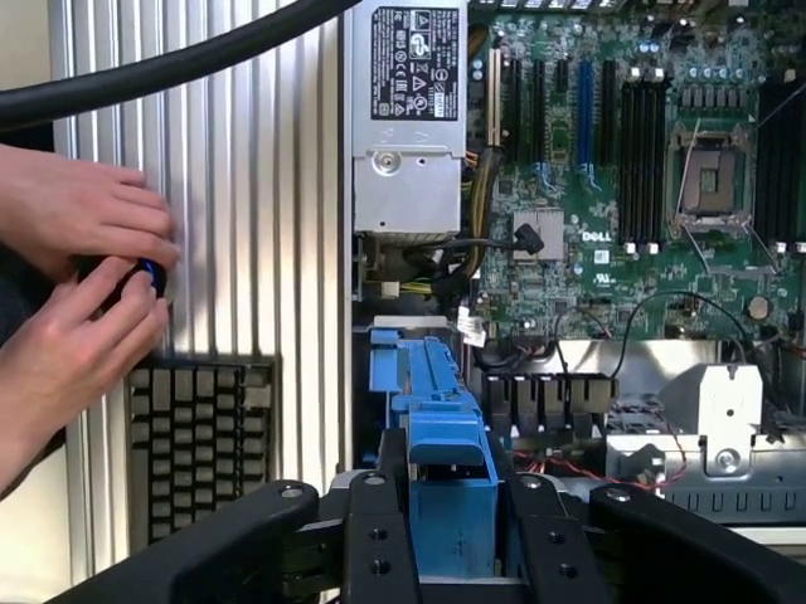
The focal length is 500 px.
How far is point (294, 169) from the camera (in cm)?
45.3
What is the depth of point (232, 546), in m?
0.086
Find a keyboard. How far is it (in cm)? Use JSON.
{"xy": [202, 441], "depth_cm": 43.6}
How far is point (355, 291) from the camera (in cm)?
31.5
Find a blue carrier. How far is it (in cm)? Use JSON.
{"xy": [443, 434], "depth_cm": 11.9}
